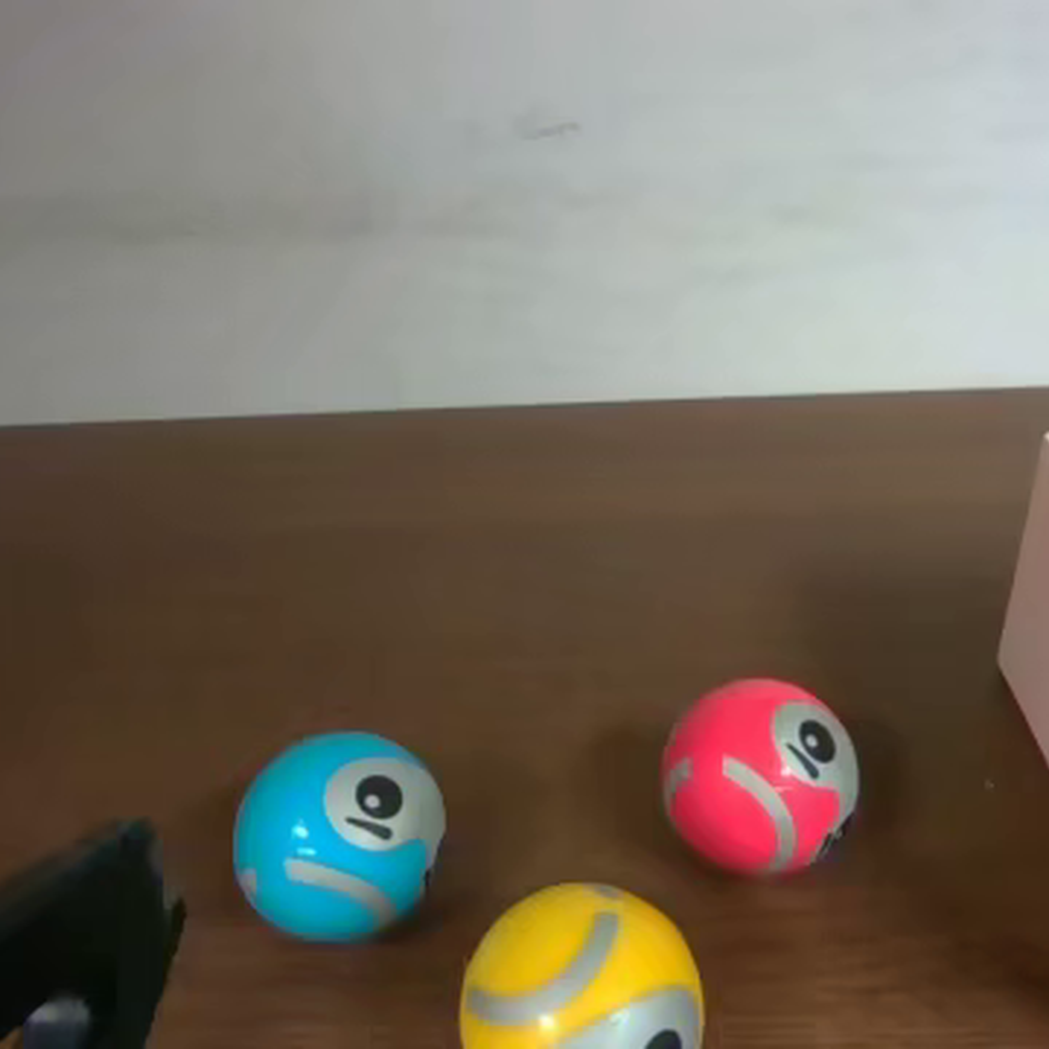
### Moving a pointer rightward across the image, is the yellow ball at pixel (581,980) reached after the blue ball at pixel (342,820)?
yes

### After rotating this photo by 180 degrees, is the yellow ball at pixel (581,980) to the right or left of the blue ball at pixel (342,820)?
left

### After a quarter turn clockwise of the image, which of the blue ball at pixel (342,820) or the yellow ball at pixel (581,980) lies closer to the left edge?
the yellow ball

